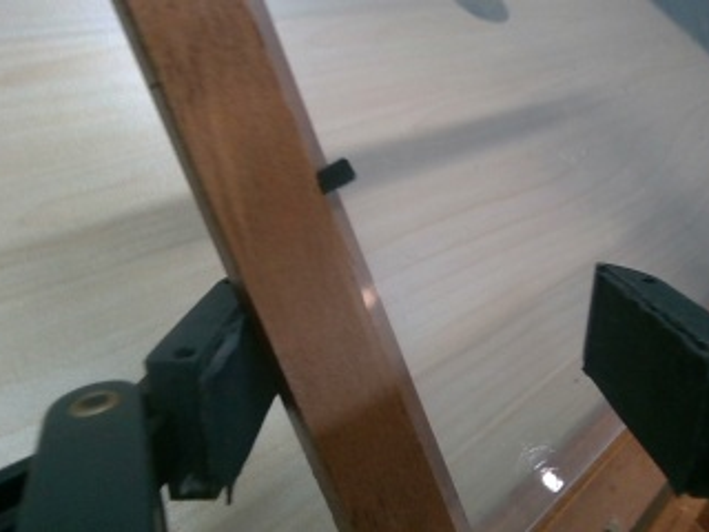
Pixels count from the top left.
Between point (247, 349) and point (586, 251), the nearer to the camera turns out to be point (247, 349).
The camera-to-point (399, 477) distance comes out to 8.0 cm.
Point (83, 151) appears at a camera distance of 17.7 cm.
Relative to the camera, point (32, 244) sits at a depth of 15.5 cm.
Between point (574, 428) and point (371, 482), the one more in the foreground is point (371, 482).
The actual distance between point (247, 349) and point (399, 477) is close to 3.3 cm.
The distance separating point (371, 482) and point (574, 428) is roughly 13.0 cm.
